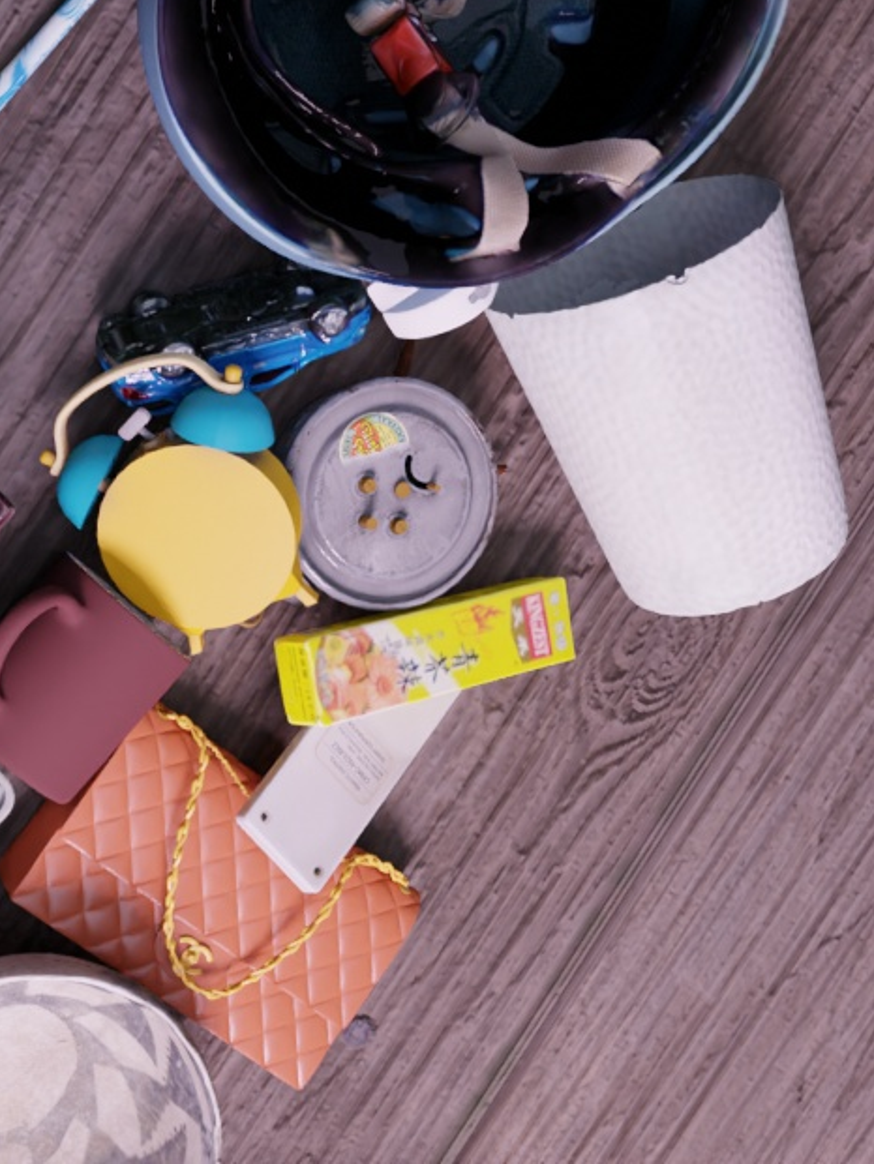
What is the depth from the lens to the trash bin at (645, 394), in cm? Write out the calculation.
Edge pixels: (616, 224), (800, 586)
Real size across the line of sight ≈ 18.2 cm
Size in the image = √((800 - 616)² + (586 - 224)²) = 406 px
Focal length ≈ 1720 px
Depth = focal length × real size / size in the image = 1720 × 18.2 / 406 = 77.1 cm
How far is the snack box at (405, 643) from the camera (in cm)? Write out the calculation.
Edge pixels: (279, 684), (571, 617)
Real size across the line of sight ≈ 13.7 cm
Size in the image = √((571 - 279)² + (684 - 617)²) = 300 px
Depth = focal length × real size / size in the image = 1720 × 13.7 / 300 = 78.5 cm
